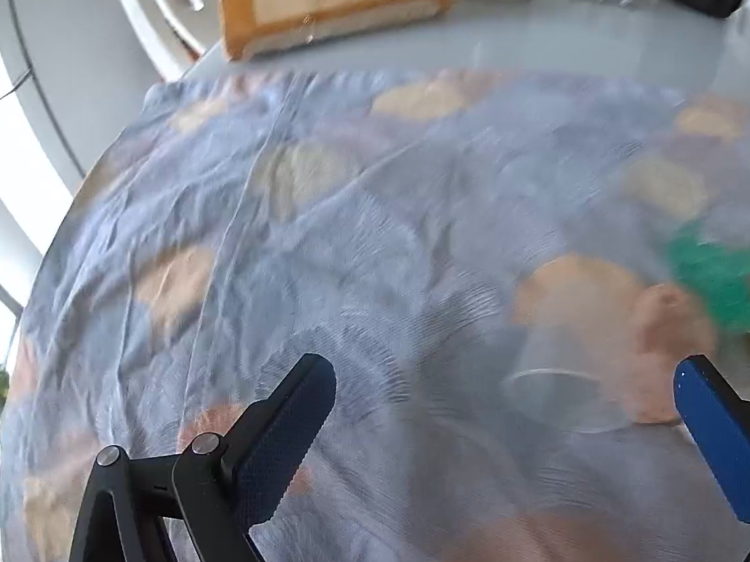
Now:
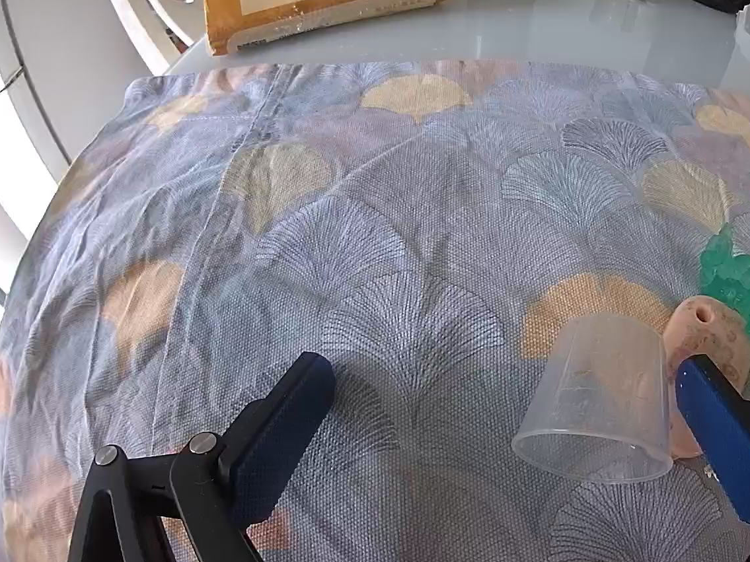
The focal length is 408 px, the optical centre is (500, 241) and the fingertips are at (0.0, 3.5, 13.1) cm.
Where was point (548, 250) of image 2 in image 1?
[538, 236]
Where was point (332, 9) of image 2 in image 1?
[341, 19]
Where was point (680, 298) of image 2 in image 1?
[652, 280]
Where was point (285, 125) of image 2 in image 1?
[304, 127]
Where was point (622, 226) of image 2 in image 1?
[604, 215]
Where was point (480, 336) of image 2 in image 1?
[480, 306]
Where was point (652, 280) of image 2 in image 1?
[629, 261]
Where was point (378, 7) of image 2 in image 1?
[384, 17]
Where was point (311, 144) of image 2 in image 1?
[329, 144]
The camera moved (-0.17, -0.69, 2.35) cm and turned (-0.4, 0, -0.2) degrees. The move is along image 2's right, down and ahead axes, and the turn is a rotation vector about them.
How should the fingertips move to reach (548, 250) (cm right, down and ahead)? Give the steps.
In image 1: (538, 236)
Lens distortion: small
With the camera's turn undone = (538, 236) rotated by (0.4, 0, 0.2) degrees = (538, 233)
Disparity in y = 233 - 250 = -17 px
Pixels from centre = 233 - 241 = -8 px
Depth = (focal length * move down - pixels from centre * move ahead) / disparity = (408 * (-0.69) - (-8) * 2.35) / (-17) = (-281.52 - (-18.8)) / (-17) = -262.72 / (-17) = 15.5 cm
Right of the camera = (x - centre x) * depth / focal length = (548 - 500) * 15.5 / 408 = 1.8 cm
Down from the camera = (y - centre y) * depth / focal length = (250 - 241) * 15.5 / 408 = 0.3 cm
Offset = (right, down, depth) - fingertips = (1.8, 0.3, 15.5) - (0.0, 3.5, 13.1) = (1.8, -3.2, 2.4) cm
Between the fingers? no
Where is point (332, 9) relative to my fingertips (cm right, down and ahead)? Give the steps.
In image 1: (341, 19)
Lens distortion: too large to triangulate
Depth: about 24.8 cm
Right of the camera: about -12.5 cm
Down from the camera: about -17.2 cm
Offset = (right, down, depth) - fingertips = (-12.5, -17.2, 24.8) - (0.0, 3.5, 13.1) = (-12.5, -20.7, 11.7) cm
Between the fingers? no
